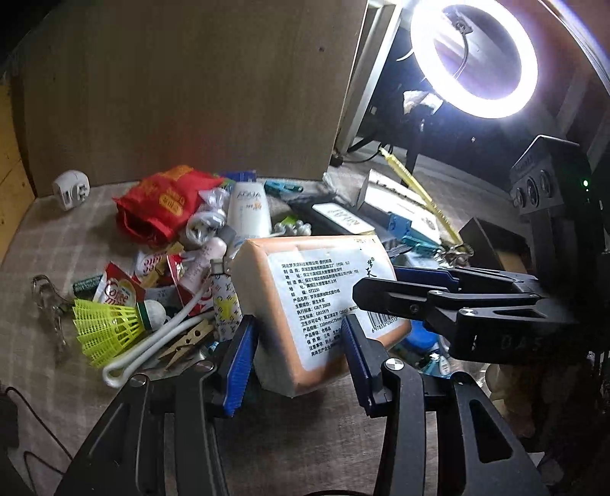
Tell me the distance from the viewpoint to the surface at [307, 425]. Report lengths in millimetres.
Looks like 160 mm.
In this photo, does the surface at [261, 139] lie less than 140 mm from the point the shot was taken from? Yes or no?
No
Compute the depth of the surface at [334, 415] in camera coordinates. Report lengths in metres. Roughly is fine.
I'd estimate 0.17 m.
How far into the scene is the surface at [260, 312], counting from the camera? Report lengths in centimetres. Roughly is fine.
12 cm, roughly.
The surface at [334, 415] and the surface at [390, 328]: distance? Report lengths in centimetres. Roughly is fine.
10 cm or so.
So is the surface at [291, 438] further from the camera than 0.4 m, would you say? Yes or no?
No
